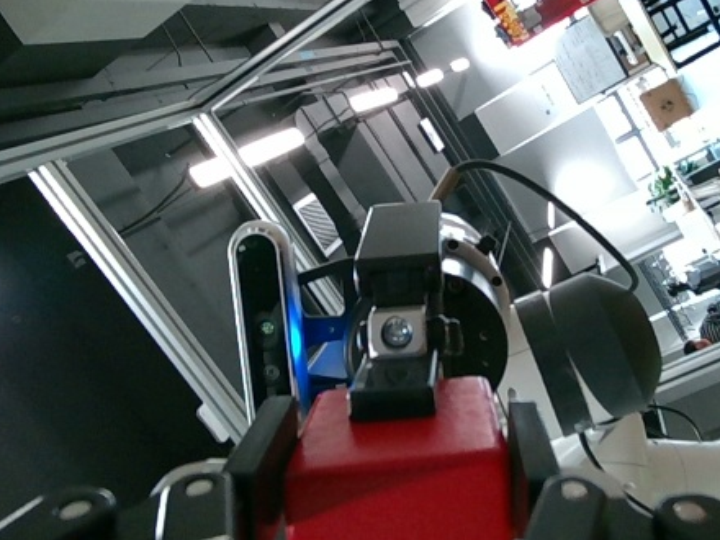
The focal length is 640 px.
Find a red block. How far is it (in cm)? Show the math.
Location: (396, 503)
Edges: (287, 496), (508, 481)
Size in the image = sqrt((508 - 287)**2 + (496 - 481)**2) = 222 px
Real size ~ 4.6 cm
Distance = focal length * real size / size in the image = 640 * 4.6 / 222 = 13.3 cm
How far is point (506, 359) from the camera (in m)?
0.291
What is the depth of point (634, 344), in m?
0.373
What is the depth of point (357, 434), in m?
0.145
